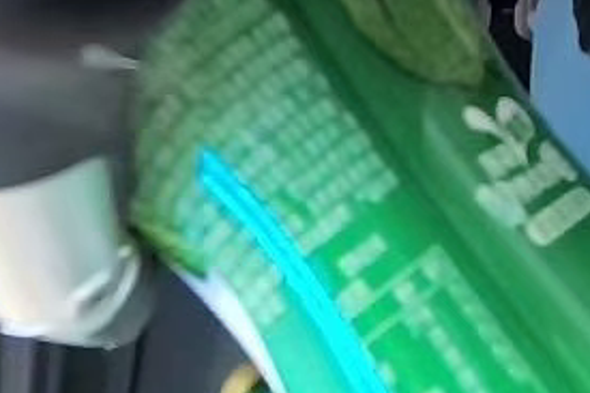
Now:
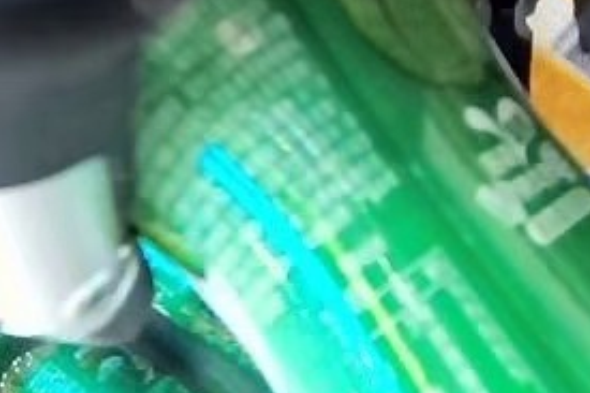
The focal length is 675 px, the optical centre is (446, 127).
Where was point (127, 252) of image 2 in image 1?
on the gripper
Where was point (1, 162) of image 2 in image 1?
on the gripper
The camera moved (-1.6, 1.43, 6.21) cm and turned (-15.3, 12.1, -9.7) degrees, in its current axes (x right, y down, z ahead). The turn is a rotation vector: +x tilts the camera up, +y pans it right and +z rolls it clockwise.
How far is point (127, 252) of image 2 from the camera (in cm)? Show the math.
Match in image 1: it moves with the camera, so can't triangulate
Depth ~ 8.1 cm
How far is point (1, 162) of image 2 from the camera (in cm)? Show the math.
Match in image 1: it moves with the camera, so can't triangulate
Depth ~ 6.3 cm
